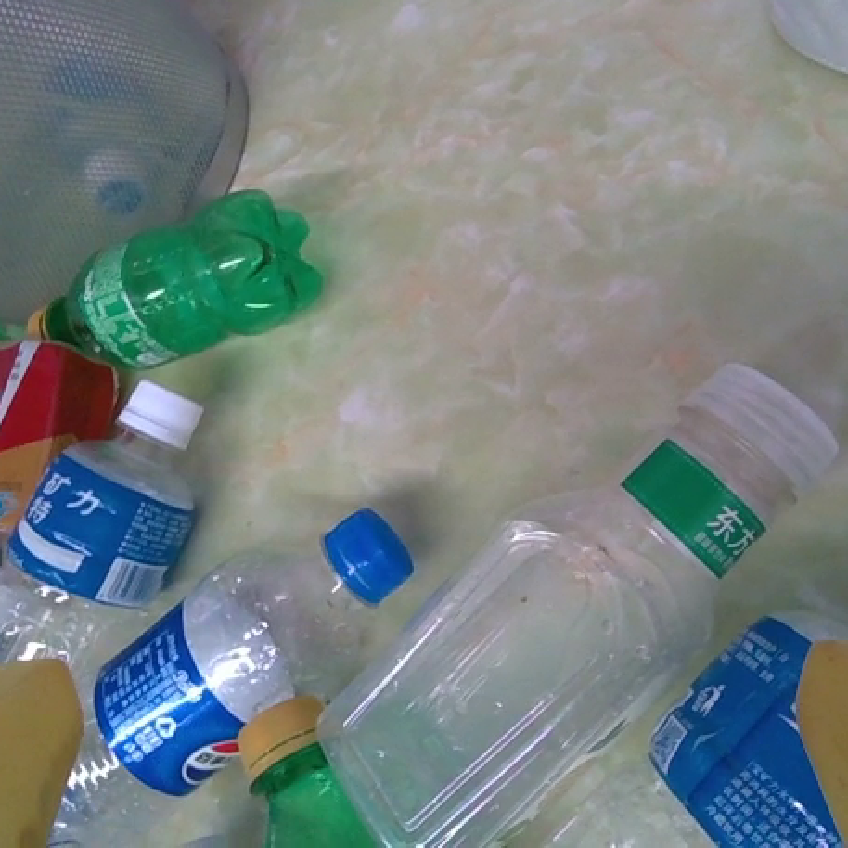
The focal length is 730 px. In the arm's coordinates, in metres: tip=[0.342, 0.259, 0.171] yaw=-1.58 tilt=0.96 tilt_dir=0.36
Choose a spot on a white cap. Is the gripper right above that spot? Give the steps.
White cap: pixel (737, 394)
Spot straight below the gripper: (639, 707)
Error right in the picture ≈ 0.037 m
Error up in the picture ≈ 0.077 m
Picture right, in the arm's axes = (cos(yaw), sin(yaw)) = (cos(-1.58), sin(-1.58)) = (-0.009, -1.000)
Picture up, in the arm's axes = (-sin(yaw), cos(yaw)) = (1.000, -0.009)
Move = error right × picture right + error up × picture up = 0.037 × (-0.009, -1.000) + 0.077 × (1.000, -0.009) = (0.077, -0.038) m
New position = tip + move = (0.342, 0.259) + (0.077, -0.038) = (0.419, 0.221) m
Length of the move = √(0.077² + (-0.038)²) = 0.086 m
Lined up (within 0.02 m)? 0.086 ≥ 0.02, so no
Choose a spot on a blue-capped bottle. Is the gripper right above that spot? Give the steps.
Blue-capped bottle: pixel (271, 629)
Spot straight below the gripper: (639, 707)
Error right in the picture ≈ -0.113 m
Error up in the picture ≈ 0.027 m
Picture right, in the arm's axes = (cos(yaw), sin(yaw)) = (cos(-1.58), sin(-1.58)) = (-0.009, -1.000)
Picture up, in the arm's axes = (-sin(yaw), cos(yaw)) = (1.000, -0.009)
Move = error right × picture right + error up × picture up = -0.113 × (-0.009, -1.000) + 0.027 × (1.000, -0.009) = (0.028, 0.113) m
New position = tip + move = (0.342, 0.259) + (0.028, 0.113) = (0.370, 0.372) m
Length of the move = √(0.028² + 0.113²) = 0.116 m
Lined up (within 0.02 m)? 0.116 ≥ 0.02, so no
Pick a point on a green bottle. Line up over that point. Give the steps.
Green bottle: pixel (167, 292)
Spot straight below the gripper: (639, 707)
Error right in the picture ≈ -0.172 m
Error up in the picture ≈ 0.169 m
Picture right, in the arm's axes = (cos(yaw), sin(yaw)) = (cos(-1.58), sin(-1.58)) = (-0.009, -1.000)
Picture up, in the arm's axes = (-sin(yaw), cos(yaw)) = (1.000, -0.009)
Move = error right × picture right + error up × picture up = -0.172 × (-0.009, -1.000) + 0.169 × (1.000, -0.009) = (0.171, 0.170) m
New position = tip + move = (0.342, 0.259) + (0.171, 0.170) = (0.513, 0.429) m
Length of the move = √(0.171² + 0.170²) = 0.241 m
Lined up before moving (within 0.02 m)? 0.241 ≥ 0.02, so no
